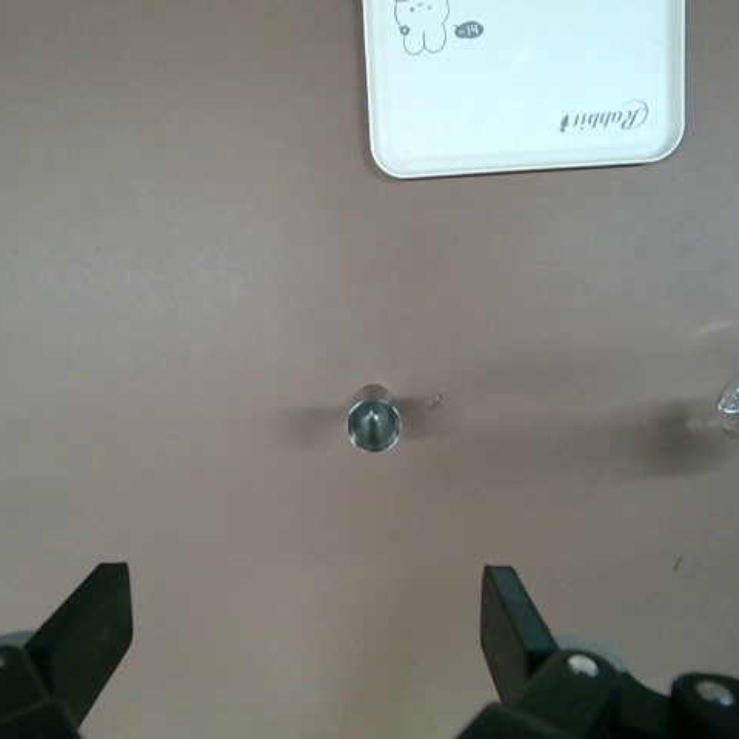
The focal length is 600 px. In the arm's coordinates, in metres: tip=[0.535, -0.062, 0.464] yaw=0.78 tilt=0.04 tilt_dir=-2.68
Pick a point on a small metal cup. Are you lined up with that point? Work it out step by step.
Small metal cup: at (371, 422)
Going straight down, the gripper lands at: (349, 416)
Offset right in the image ≈ 0.020 m
Offset up in the image ≈ -0.006 m
Image right, in the arm's axes = (cos(yaw), sin(yaw)) = (cos(0.78), sin(0.78)) = (0.711, 0.703)
Image up, in the arm's axes = (-sin(yaw), cos(yaw)) = (-0.703, 0.711)
Move = offset right * image right + offset up * image up = 0.020 * (0.711, 0.703) + (-0.006) * (-0.703, 0.711) = (0.018, 0.010) m
New position = tip + move = (0.535, -0.062) + (0.018, 0.010) = (0.553, -0.052) m
Distance to move = sqrt(0.018^2 + 0.010^2) = 0.021 m
Lined up (within 0.02 m)? 0.021 >= 0.02, so no
